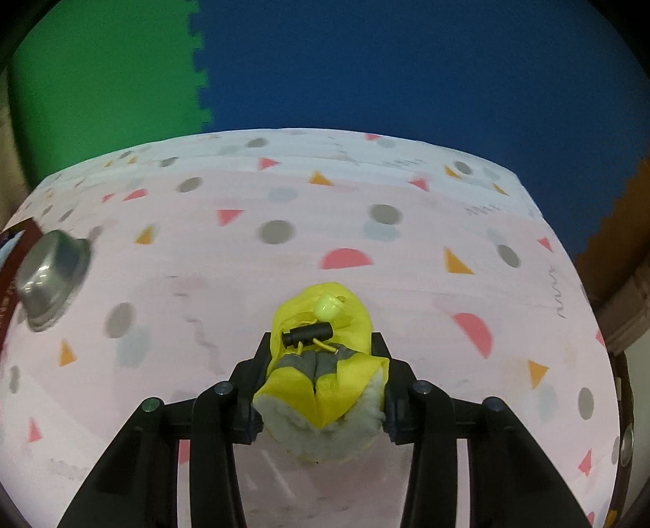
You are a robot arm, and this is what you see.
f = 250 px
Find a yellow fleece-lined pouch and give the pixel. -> (324,373)
